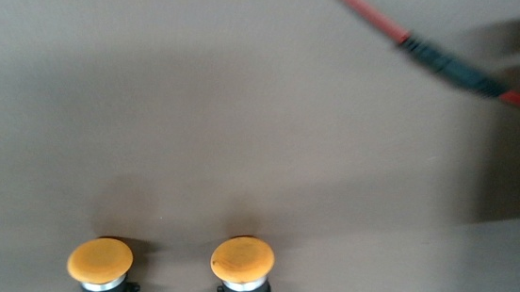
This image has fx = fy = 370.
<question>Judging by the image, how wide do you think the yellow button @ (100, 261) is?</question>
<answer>0.039 metres or so.</answer>
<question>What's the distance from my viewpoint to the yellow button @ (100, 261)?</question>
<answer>Approximately 0.227 metres.</answer>
